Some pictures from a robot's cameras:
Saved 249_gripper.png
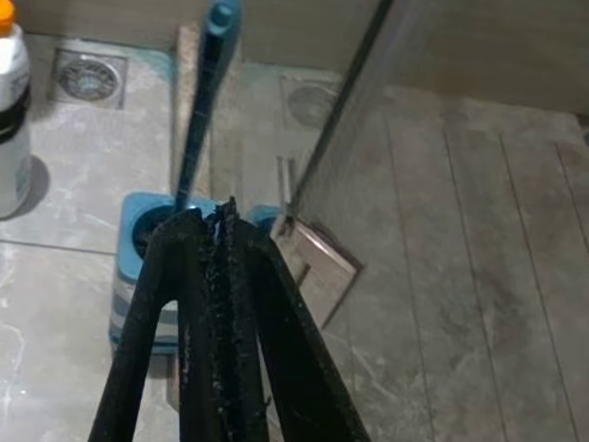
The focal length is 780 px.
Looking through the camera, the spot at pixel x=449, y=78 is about 426mm away.
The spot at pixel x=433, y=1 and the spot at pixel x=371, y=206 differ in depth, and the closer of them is the spot at pixel x=433, y=1.
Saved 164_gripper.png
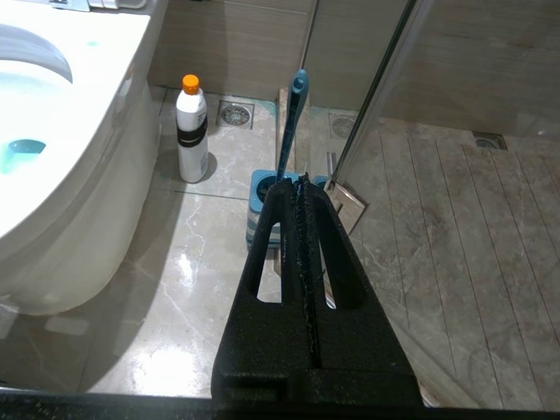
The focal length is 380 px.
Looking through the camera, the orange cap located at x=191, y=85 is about 653mm away.
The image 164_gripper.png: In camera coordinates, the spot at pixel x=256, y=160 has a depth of 899mm.
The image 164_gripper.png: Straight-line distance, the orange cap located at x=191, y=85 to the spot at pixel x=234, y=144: 269mm.
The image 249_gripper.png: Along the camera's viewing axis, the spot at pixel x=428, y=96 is 436mm out.
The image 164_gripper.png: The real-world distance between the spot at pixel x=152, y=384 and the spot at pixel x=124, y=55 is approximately 497mm.
